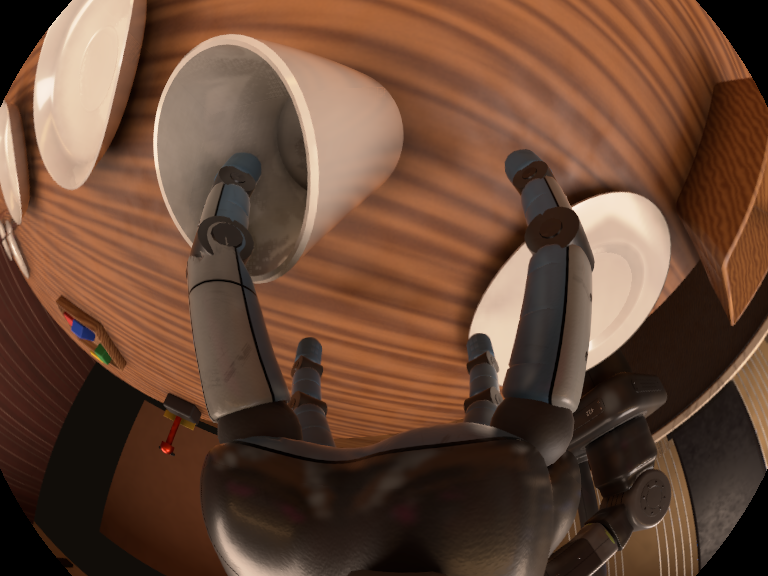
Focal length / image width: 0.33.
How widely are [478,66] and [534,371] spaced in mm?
157

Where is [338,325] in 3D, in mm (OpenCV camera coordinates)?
(-42, 35, 232)

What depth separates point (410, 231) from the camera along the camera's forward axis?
0.564 feet

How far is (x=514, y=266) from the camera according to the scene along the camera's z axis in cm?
16.9

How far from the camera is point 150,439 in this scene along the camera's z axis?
266.3 centimetres

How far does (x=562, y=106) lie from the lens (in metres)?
0.106

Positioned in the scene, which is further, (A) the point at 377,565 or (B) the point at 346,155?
(B) the point at 346,155

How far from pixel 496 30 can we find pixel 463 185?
0.352ft

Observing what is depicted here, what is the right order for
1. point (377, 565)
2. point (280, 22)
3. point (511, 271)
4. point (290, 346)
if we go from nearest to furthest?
1. point (377, 565)
2. point (280, 22)
3. point (511, 271)
4. point (290, 346)

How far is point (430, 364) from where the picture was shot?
0.266 metres

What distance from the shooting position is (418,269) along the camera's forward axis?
0.627ft

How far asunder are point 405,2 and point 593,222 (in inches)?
7.56

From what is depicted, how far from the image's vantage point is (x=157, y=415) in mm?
3064

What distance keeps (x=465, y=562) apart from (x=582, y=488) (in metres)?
0.714

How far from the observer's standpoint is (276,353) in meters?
0.267

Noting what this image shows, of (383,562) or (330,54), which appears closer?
(383,562)

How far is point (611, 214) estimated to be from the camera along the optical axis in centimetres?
13.5

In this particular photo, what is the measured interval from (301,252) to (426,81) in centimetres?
12.5

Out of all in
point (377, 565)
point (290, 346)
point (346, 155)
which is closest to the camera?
point (377, 565)

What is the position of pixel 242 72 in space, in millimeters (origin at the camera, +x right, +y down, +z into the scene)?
(-55, -84, 63)

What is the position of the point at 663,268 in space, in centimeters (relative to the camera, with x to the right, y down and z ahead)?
(30.2, -2.1, 15.6)

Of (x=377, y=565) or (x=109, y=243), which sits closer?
(x=377, y=565)

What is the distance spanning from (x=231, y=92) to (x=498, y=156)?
0.150 metres
